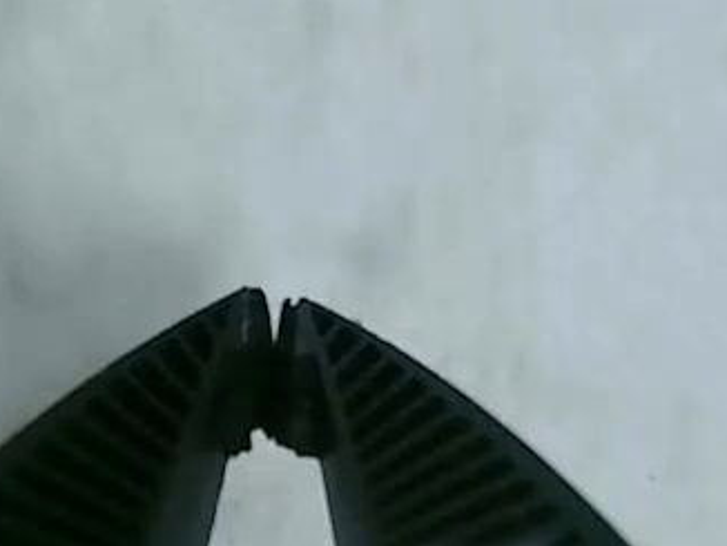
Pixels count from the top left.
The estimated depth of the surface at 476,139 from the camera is one hundred seventy-seven millimetres.
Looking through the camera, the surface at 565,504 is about ninety-six millimetres away.
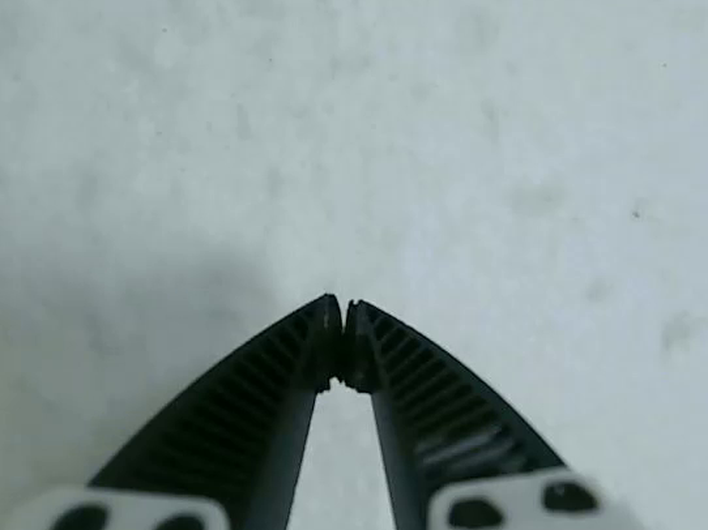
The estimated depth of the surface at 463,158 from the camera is one hundred ninety-eight millimetres.
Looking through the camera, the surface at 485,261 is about one hundred ninety-eight millimetres away.
